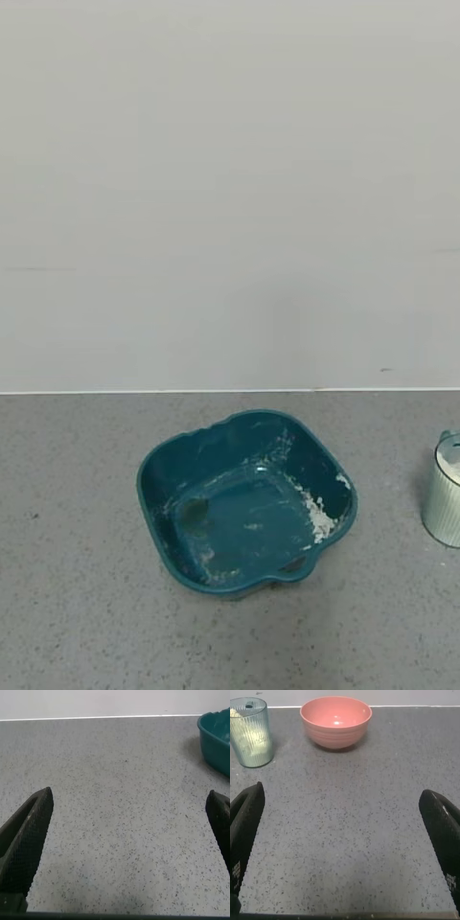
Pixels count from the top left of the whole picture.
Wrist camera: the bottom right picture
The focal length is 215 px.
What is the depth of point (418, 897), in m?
0.255
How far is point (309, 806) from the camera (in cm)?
35.7
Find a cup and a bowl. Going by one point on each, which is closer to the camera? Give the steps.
Cup: pixel (246, 733), depth ≈ 36.7 cm
Bowl: pixel (335, 721), depth ≈ 50.7 cm
Comparison: 36.7 < 50.7
Answer: cup
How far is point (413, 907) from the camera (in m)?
0.247
